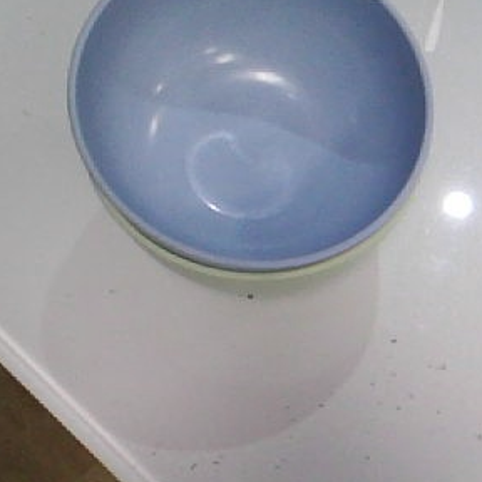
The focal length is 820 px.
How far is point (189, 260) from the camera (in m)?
0.298
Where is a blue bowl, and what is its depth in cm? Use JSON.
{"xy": [250, 102], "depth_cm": 36.7}
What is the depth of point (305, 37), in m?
0.349
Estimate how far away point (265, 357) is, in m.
0.350
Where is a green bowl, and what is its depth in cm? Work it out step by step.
Position in the image: (221, 266)
Opposite edges: (71, 115), (427, 115)
Size in the image = 427 - 71 = 356 px
Actual size: about 13.4 cm
Distance = focal length * actual size / size in the image = 820 * 13.4 / 356 = 30.9 cm
